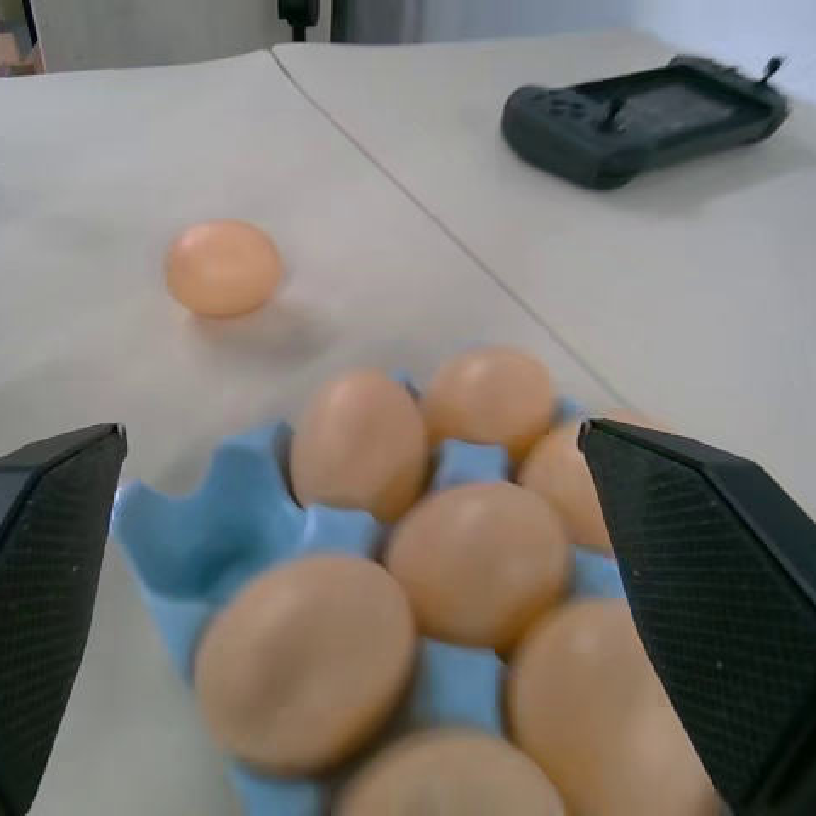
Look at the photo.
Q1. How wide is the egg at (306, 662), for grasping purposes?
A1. 1.9in.

